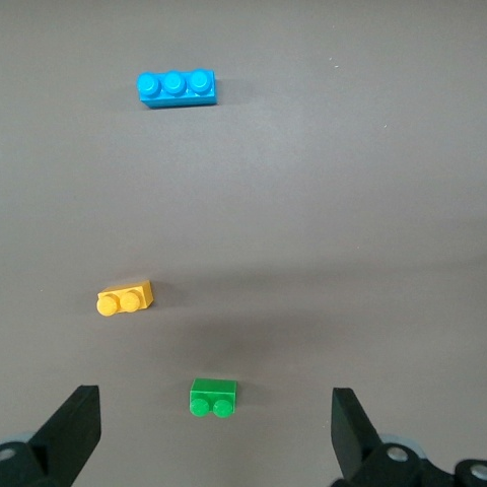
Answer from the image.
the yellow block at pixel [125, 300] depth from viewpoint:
20.3 in.
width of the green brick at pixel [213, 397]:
2.5 in.
